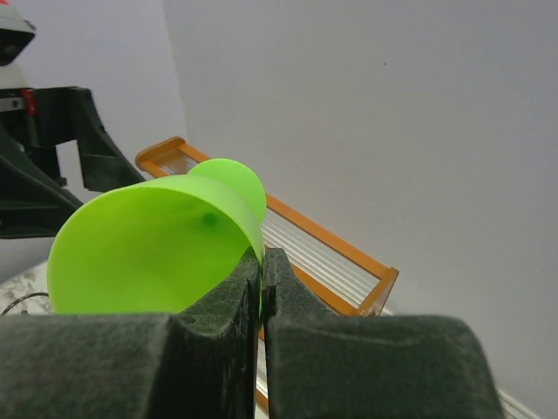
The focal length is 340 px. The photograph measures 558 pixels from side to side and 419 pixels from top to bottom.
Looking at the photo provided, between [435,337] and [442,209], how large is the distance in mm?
588

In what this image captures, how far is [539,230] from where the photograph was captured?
1.555ft

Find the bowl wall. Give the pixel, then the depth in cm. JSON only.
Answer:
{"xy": [157, 253], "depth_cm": 16.9}

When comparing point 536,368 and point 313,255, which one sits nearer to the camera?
point 313,255

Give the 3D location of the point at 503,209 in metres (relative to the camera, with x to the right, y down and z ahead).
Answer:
(0.324, -0.002, 0.495)

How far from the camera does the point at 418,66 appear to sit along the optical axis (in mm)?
482

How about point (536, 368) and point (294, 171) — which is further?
point (294, 171)

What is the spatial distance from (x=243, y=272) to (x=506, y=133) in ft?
1.550

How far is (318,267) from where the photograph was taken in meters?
0.503

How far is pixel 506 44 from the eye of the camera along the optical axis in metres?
0.401

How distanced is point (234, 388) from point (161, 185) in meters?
0.082

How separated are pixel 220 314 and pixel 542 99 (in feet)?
1.595

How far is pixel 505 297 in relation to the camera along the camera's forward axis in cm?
55.9

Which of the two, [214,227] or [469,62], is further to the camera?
[469,62]

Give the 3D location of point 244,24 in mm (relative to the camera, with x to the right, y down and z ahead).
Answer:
(-71, -366, 668)

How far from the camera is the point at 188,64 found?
2.796 ft

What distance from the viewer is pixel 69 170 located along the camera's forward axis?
0.811m

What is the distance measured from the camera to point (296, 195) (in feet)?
2.657
